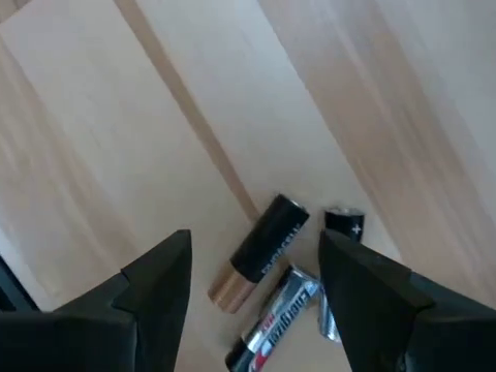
(1) How broad is the Duracell battery at (283, 218)? Give it in centimetres. Return JSON.
Solution: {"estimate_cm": 1.4}
(2) how long is the thing, the Duracell battery at (283, 218)
Give it in centimetres. Return JSON.
Solution: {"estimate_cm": 5.1}
